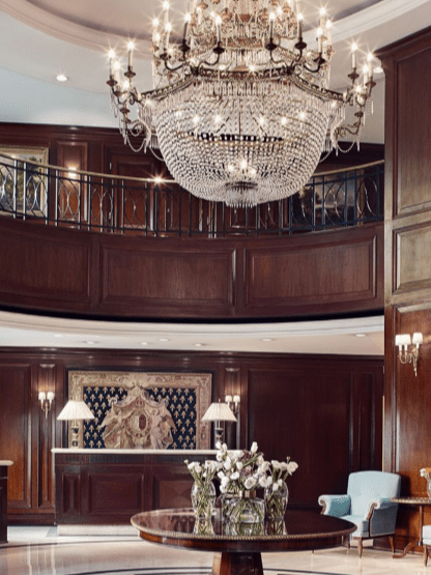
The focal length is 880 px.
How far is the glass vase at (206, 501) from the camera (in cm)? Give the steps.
Edges: (196, 483), (196, 514)
Real span ≈ 22.5 cm
Apparent span = 514 − 483 = 31 px
Depth = focal length × real span ÷ apparent span = 880 × 22.5 ÷ 31 = 638.7 cm
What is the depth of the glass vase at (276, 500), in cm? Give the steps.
Edges: (282, 481), (281, 519)
Real span ≈ 26.6 cm
Apparent span = √((282 − 281)² + (519 − 481)²) = 38 px
Depth = focal length × real span ÷ apparent span = 880 × 26.6 ÷ 38 = 616.0 cm
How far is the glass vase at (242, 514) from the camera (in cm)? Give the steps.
Edges: (221, 514), (265, 514)
Real span ≈ 29.9 cm
Apparent span = 265 − 221 = 44 px
Depth = focal length × real span ÷ apparent span = 880 × 29.9 ÷ 44 = 598.0 cm
